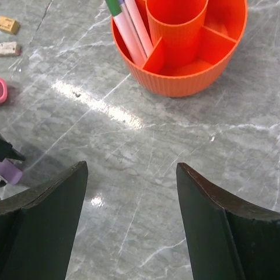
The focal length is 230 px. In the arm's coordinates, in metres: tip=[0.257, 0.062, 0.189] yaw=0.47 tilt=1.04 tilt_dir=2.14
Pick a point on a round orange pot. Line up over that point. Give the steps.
Round orange pot: pixel (181, 81)
Where the gripper would land: (157, 172)
Offset right in the image ≈ 0.035 m
Offset up in the image ≈ 0.095 m
Image right, in the arm's axes = (cos(yaw), sin(yaw)) = (cos(0.47), sin(0.47)) = (0.892, 0.453)
Image up, in the arm's axes = (-sin(yaw), cos(yaw)) = (-0.453, 0.892)
Move = offset right · image right + offset up · image up = 0.035 · (0.892, 0.453) + 0.095 · (-0.453, 0.892) = (-0.012, 0.101) m
New position = tip + move = (0.257, 0.062) + (-0.012, 0.101) = (0.245, 0.163) m
Length of the move = √((-0.012)² + 0.101²) = 0.102 m
Lined up already (within 0.02 m)? 0.102 ≥ 0.02, so no
